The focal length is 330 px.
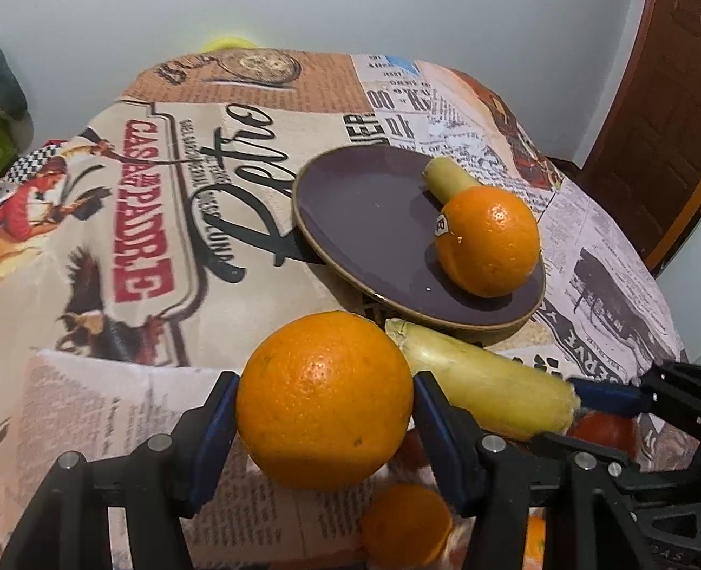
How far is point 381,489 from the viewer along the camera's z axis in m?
0.130

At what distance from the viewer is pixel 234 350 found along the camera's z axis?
0.523 ft

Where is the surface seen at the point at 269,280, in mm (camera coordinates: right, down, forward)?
(-46, -3, 187)

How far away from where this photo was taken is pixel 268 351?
0.098 metres

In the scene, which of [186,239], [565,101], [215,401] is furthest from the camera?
[565,101]

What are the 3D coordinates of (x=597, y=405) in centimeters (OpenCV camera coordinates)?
(14.4, 6.7, 14.3)

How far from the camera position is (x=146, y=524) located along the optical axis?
0.142ft

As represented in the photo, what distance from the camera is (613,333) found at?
0.733 ft

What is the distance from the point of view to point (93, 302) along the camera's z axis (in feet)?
0.492

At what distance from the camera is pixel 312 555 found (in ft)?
0.345

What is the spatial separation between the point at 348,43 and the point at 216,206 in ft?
3.921

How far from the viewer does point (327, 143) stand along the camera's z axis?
0.329 metres

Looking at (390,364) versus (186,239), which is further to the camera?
(186,239)

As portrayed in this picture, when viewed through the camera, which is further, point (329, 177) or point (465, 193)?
point (329, 177)

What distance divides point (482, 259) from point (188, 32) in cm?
126.5

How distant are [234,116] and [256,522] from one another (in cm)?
38.0

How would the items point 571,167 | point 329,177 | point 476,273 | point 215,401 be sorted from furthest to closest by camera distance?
1. point 571,167
2. point 329,177
3. point 476,273
4. point 215,401

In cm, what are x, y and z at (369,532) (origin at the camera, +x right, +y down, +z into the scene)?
(0.9, 9.6, 10.3)

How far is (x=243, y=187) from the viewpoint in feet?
0.790

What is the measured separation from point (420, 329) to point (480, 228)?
2.44 inches

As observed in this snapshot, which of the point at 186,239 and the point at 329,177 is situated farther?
the point at 329,177

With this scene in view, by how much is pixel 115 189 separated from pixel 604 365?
416mm

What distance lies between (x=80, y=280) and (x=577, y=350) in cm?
34.8
